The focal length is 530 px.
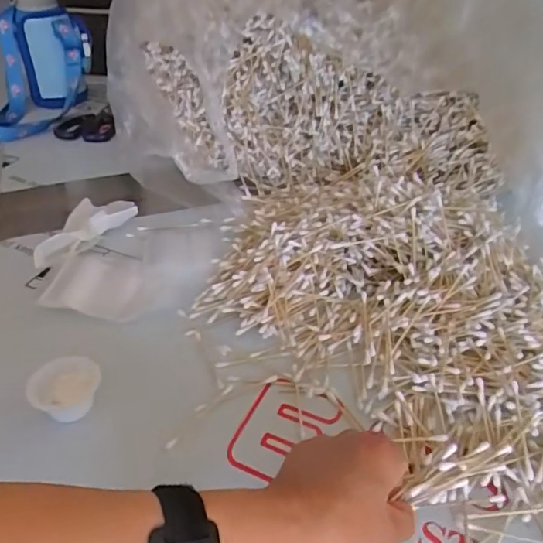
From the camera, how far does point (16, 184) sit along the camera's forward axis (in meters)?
0.74

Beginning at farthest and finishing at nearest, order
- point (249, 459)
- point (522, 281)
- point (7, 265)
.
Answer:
1. point (7, 265)
2. point (522, 281)
3. point (249, 459)

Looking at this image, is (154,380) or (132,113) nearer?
(154,380)

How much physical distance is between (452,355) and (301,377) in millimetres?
131

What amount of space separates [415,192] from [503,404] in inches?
9.68

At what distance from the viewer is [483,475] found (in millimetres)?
378

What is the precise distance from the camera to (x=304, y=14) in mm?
643

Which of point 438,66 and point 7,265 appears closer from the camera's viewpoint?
point 7,265

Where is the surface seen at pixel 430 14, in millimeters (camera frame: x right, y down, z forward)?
(195, -316, 654)

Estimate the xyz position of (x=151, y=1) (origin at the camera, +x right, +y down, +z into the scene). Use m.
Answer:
(-0.145, -0.324, 0.641)

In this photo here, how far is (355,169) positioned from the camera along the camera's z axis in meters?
0.68

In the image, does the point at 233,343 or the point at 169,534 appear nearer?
the point at 169,534

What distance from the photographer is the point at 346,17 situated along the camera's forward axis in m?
0.62

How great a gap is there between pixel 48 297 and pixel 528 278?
46.2 centimetres

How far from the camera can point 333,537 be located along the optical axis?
287 millimetres

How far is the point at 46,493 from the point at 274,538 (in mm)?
115

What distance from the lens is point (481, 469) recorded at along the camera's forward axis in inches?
14.72

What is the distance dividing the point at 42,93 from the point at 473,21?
683mm

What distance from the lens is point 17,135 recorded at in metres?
0.83

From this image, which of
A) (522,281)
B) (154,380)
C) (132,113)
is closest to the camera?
(154,380)

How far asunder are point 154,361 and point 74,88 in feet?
2.07

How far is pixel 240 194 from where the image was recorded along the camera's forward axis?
26.41 inches

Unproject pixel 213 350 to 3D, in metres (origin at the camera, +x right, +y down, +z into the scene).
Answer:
(-0.052, 0.070, 0.477)
